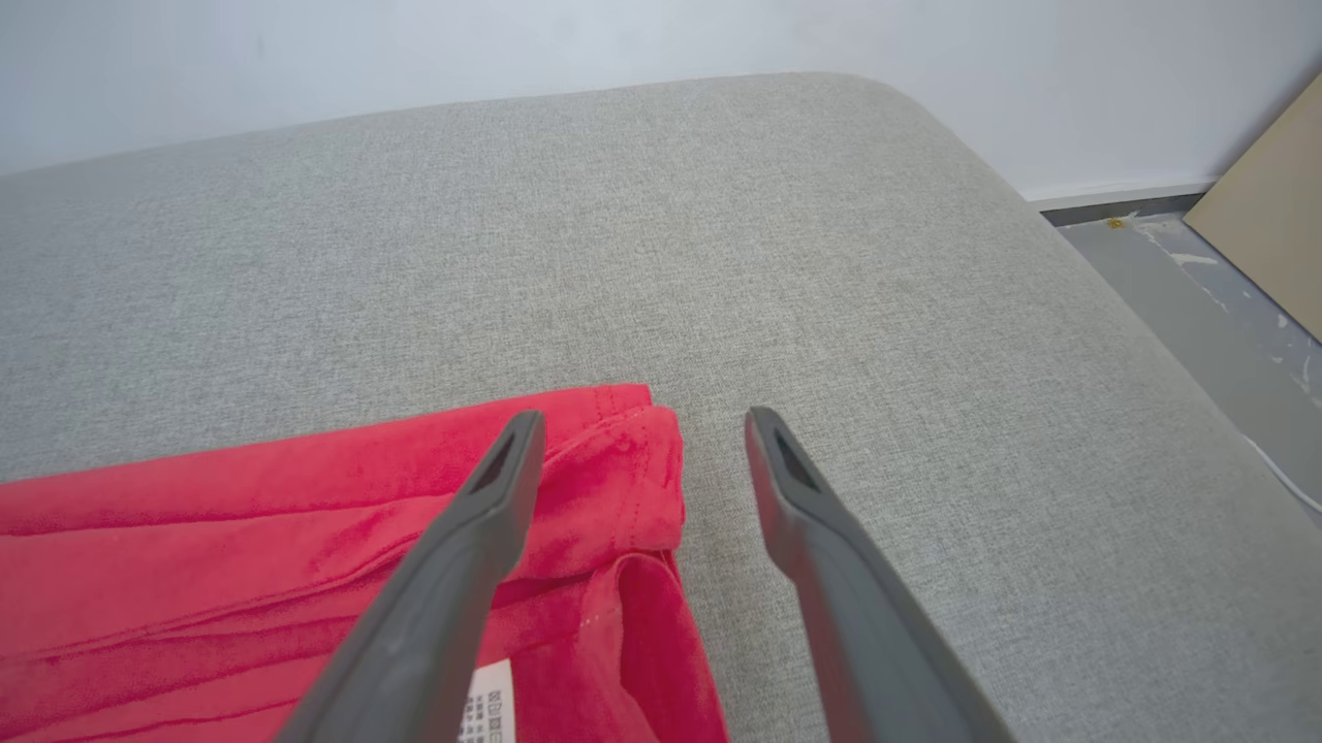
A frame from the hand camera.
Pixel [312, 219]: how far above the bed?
0.0 cm.
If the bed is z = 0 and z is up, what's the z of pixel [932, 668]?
9.6 cm.
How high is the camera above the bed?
15.7 cm.
